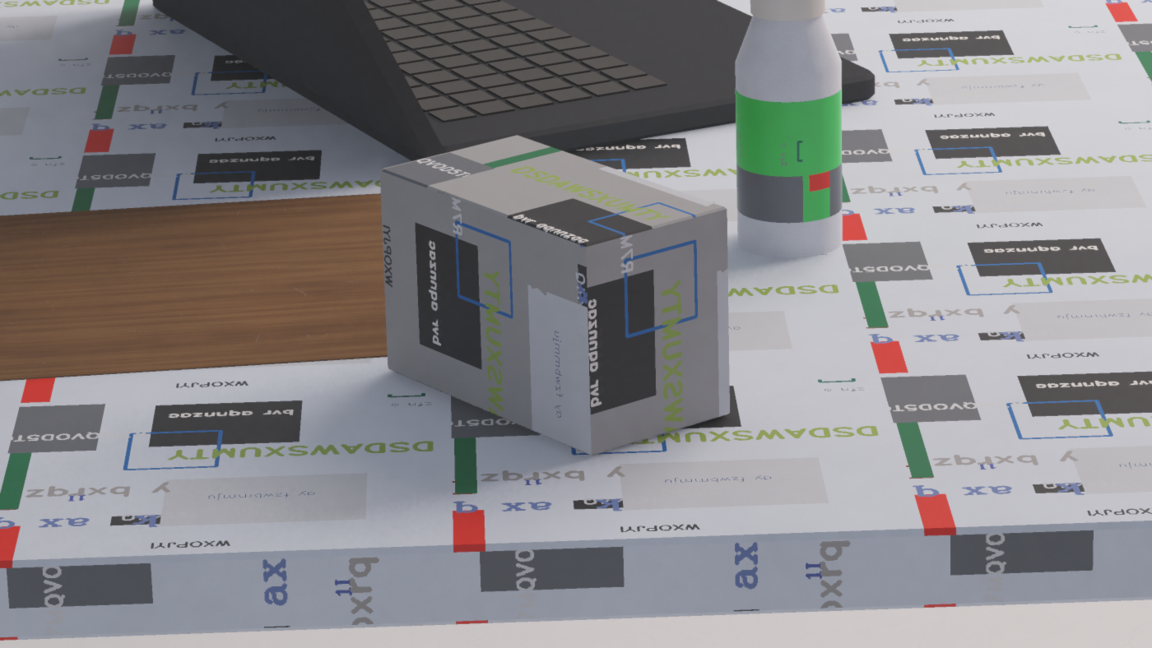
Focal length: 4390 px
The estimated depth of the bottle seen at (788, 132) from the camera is 1.75 m.
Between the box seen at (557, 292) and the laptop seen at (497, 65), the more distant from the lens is the laptop.
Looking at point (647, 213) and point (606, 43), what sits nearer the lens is point (647, 213).
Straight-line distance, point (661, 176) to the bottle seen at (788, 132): 0.14 m.
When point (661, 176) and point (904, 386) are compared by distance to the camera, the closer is point (904, 386).
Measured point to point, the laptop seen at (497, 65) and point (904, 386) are 0.43 m apart.
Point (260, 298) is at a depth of 1.74 m.
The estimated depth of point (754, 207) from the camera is 1.77 m.
